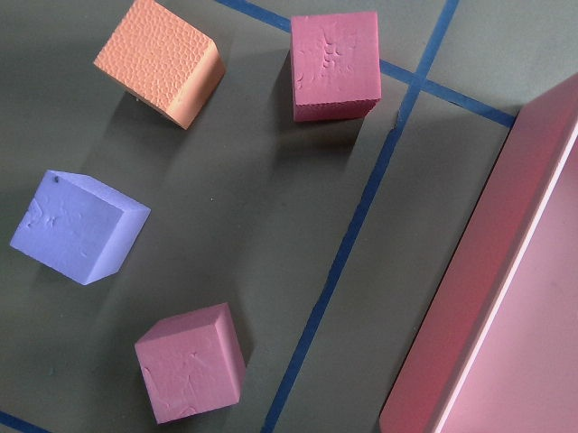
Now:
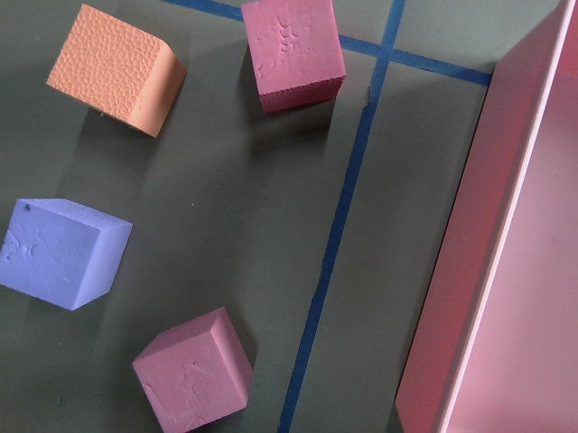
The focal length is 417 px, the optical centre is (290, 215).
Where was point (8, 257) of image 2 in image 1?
[29, 224]
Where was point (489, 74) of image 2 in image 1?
[514, 117]
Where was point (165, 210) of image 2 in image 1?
[184, 201]
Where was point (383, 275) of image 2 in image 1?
[385, 294]
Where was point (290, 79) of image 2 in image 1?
[327, 94]
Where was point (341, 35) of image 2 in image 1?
[381, 60]
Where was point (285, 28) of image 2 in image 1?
[330, 45]
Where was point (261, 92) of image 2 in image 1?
[298, 102]
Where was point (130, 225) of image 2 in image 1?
[148, 210]
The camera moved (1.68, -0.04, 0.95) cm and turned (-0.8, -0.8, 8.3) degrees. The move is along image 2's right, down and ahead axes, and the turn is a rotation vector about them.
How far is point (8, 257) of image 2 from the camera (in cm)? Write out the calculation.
In image 1: (29, 224)
Lens distortion: small
With the camera's turn undone = (29, 224) rotated by (0.8, 0.8, -8.3) degrees = (41, 255)
Disparity in x = 41 − 8 = 33 px
Pixels from centre = 41 − 290 = -249 px
Depth = (focal length × move right − pixels from centre × move ahead) ÷ disparity = (417 × 1.68 − (-249) × 0.95) ÷ 33 = (700.56 − (-236.55)) ÷ 33 = 937.11 ÷ 33 = 28.4 cm
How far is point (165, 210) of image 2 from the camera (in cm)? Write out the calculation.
In image 1: (184, 201)
Lens distortion: small
With the camera's turn undone = (184, 201) rotated by (0.8, 0.8, -8.3) degrees = (189, 210)
Disparity in x = 189 − 165 = 24 px
Pixels from centre = 189 − 290 = -101 px
Depth = (focal length × move right − pixels from centre × move ahead) ÷ disparity = (417 × 1.68 − (-101) × 0.95) ÷ 24 = (700.56 − (-95.95)) ÷ 24 = 796.51 ÷ 24 = 33.2 cm
